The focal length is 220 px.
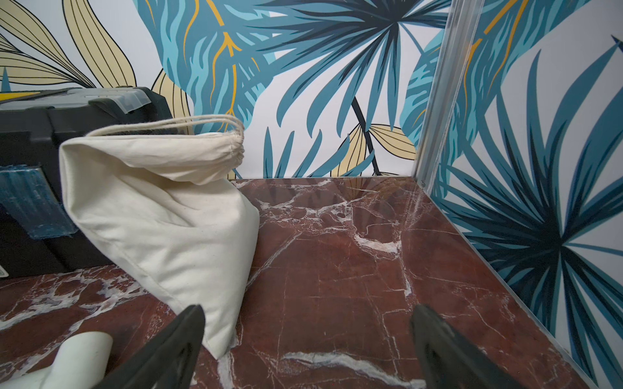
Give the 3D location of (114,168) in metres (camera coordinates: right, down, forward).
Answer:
(-0.157, -0.017, 0.179)

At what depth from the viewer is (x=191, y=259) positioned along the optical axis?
0.190 meters

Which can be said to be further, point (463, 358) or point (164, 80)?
point (164, 80)

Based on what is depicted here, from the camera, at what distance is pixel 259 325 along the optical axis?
226 millimetres

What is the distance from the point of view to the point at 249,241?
24.9 centimetres

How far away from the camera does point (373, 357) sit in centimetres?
20.1

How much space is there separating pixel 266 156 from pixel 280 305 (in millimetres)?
328

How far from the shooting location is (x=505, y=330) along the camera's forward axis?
0.714ft

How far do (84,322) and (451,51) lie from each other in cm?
63.2

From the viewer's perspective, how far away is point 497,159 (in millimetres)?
328

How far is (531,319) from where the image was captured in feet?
0.742

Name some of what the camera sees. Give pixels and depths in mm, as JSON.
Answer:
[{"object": "white T-shaped pipe fitting", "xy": [78, 353], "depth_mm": 175}, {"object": "soil bag", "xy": [162, 208], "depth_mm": 189}]

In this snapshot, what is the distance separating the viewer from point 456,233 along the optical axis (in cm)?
33.2

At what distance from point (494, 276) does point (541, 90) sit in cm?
21.9

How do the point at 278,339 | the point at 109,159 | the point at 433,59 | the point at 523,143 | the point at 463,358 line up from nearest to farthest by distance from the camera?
the point at 463,358
the point at 109,159
the point at 278,339
the point at 523,143
the point at 433,59

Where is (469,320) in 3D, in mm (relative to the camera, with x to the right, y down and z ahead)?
(169, 125, 227)

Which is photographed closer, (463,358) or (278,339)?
(463,358)

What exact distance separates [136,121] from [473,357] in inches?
14.24
